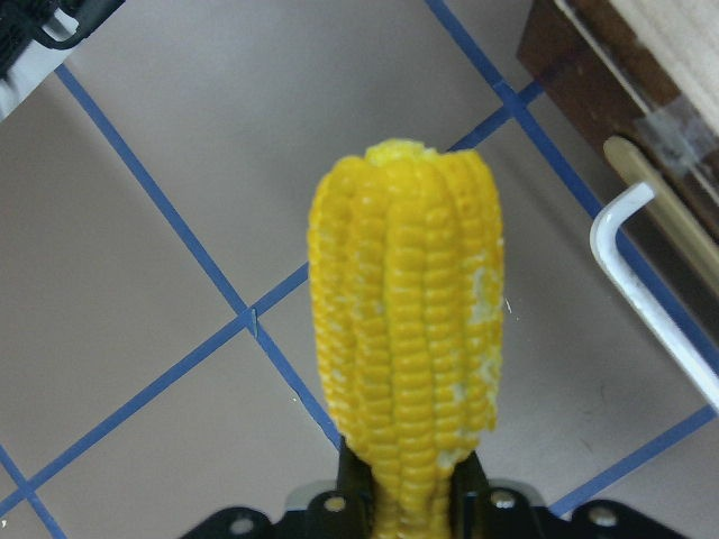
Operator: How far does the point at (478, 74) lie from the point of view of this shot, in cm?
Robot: 35.2 cm.
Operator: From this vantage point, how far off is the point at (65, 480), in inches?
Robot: 16.3 in.
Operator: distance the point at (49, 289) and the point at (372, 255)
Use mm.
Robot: 384 mm.
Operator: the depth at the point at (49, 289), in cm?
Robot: 40.6 cm.
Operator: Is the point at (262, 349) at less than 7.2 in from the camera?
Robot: No.
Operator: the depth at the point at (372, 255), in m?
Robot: 0.111 m.
